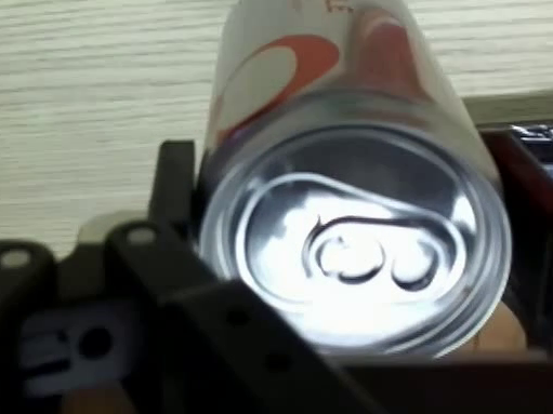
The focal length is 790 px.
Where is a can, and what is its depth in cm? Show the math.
Pixel: (353, 215)
Opposite edges: (203, 159), (491, 159)
Size in pixels = 491 - 203 = 288 px
Actual size ≈ 5.1 cm
Depth = focal length · actual size / size in pixels = 790 · 5.1 / 288 = 14.0 cm
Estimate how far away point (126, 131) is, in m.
0.306
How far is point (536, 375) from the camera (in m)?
0.091
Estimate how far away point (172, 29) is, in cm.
28.7
